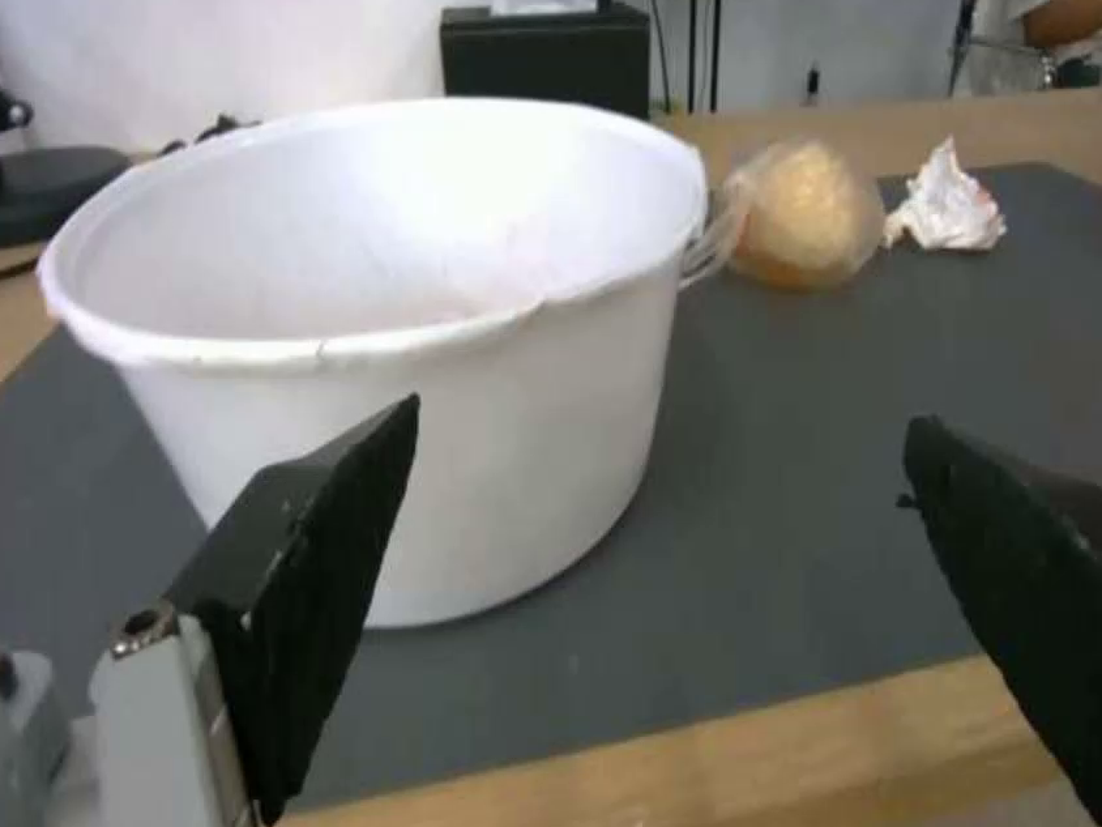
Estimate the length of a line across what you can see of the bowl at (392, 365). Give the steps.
Real size ≈ 16.3 cm
Edge pixels: (136, 404), (673, 323)
Apparent size = √((673 - 136)² + (404 - 323)²) = 543 px
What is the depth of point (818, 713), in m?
0.196
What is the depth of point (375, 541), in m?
0.109
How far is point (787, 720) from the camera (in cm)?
19.4
